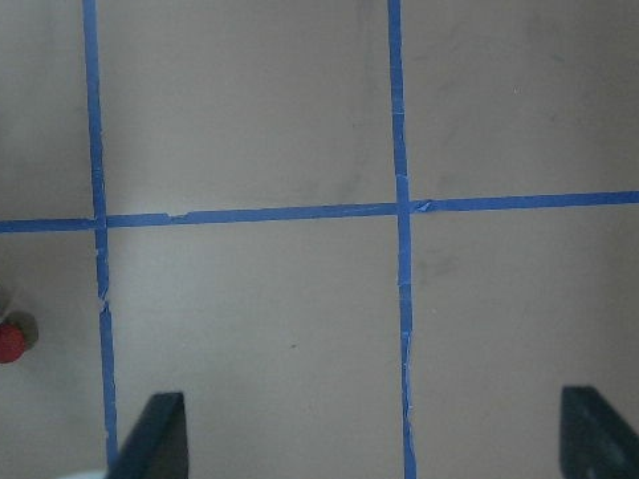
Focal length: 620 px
* **gripper tip distance to the strawberry near (x=4, y=345):** 0.415 m
